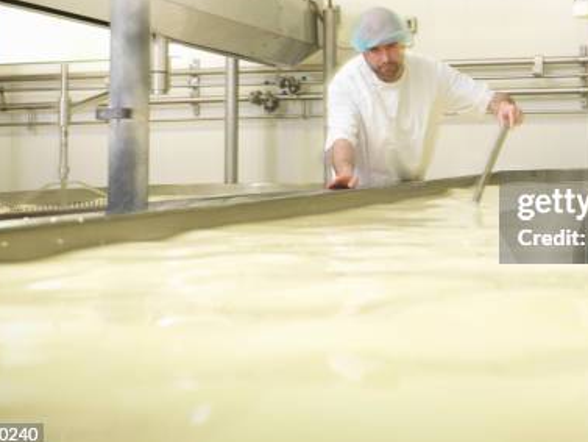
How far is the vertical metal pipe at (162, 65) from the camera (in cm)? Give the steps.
Opposite edges: (161, 36), (161, 95)
Actual size ≈ 22.5 cm
Apparent size = 95 − 36 = 59 px
Focal length ≈ 830 px
Depth = focal length × actual size / apparent size = 830 × 22.5 / 59 = 316.5 cm
